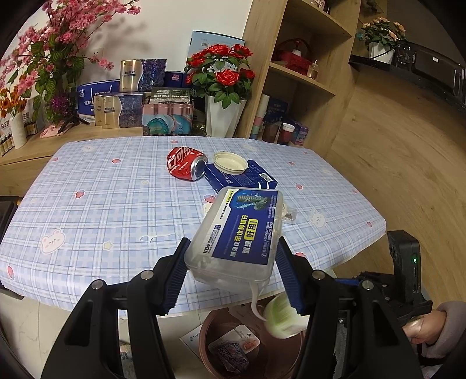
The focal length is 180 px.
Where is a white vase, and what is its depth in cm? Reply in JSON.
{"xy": [221, 117], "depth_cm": 68.1}
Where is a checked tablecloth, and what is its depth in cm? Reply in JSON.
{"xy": [102, 204], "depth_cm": 31.1}
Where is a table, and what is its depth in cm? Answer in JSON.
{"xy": [116, 204], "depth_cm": 32.3}
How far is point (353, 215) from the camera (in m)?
0.490
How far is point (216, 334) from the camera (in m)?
0.463
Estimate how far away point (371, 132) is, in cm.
64.8
